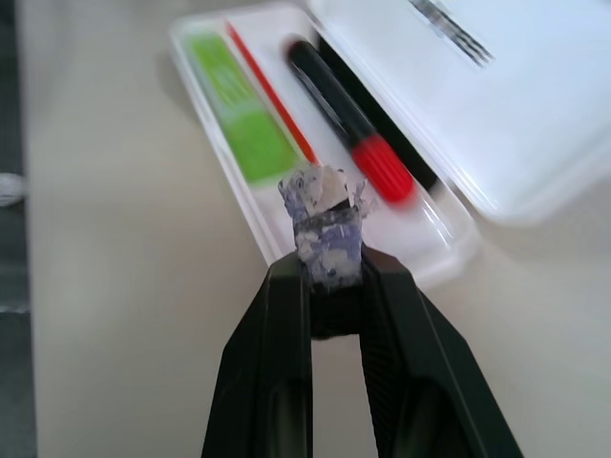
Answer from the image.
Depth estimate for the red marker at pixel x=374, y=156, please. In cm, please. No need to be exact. roughly 20 cm
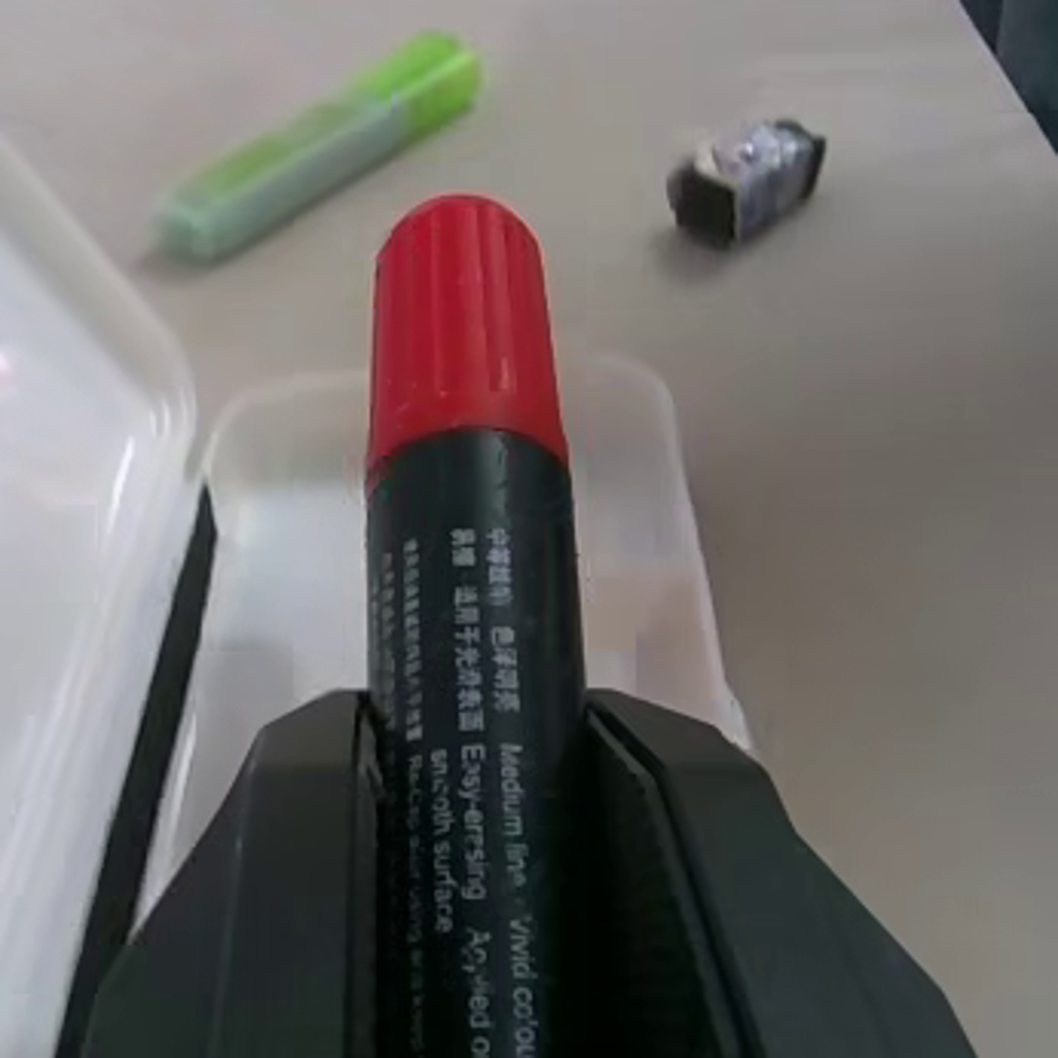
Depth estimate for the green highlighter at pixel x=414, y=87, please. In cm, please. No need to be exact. roughly 33 cm
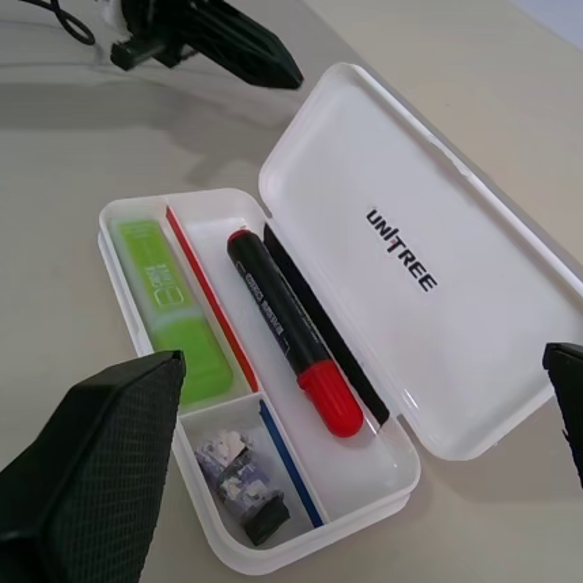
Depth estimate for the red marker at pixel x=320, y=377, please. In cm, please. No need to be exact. roughly 25 cm
